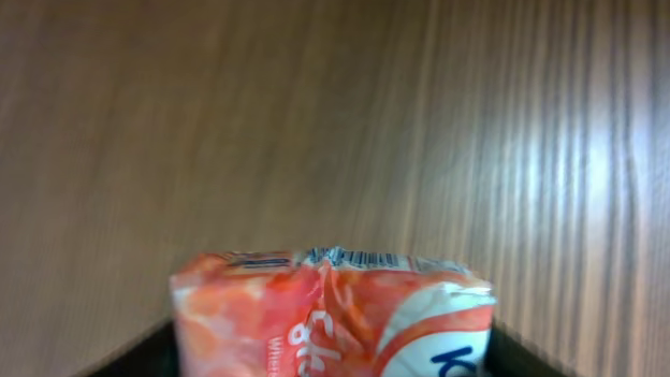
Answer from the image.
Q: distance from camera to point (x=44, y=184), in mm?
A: 187
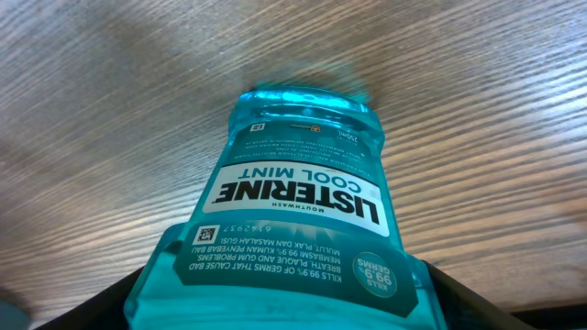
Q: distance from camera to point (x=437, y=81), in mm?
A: 155
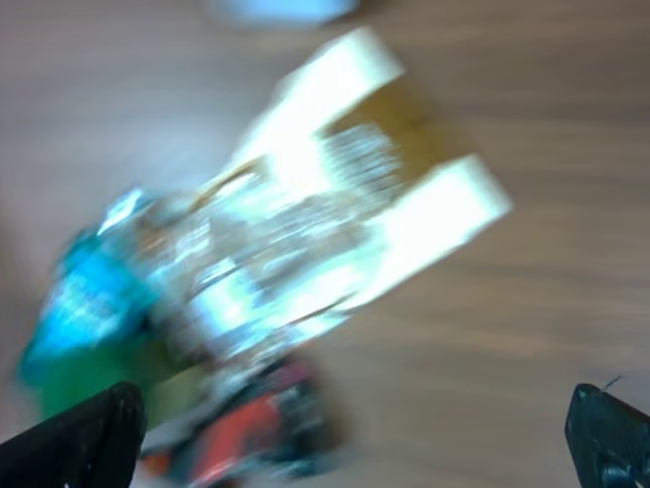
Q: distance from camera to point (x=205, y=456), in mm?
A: 325
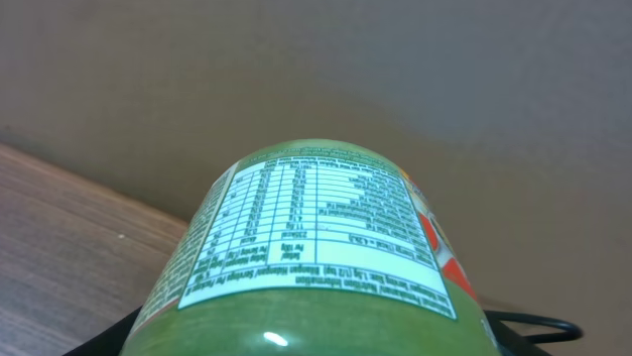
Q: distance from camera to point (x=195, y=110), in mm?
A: 206
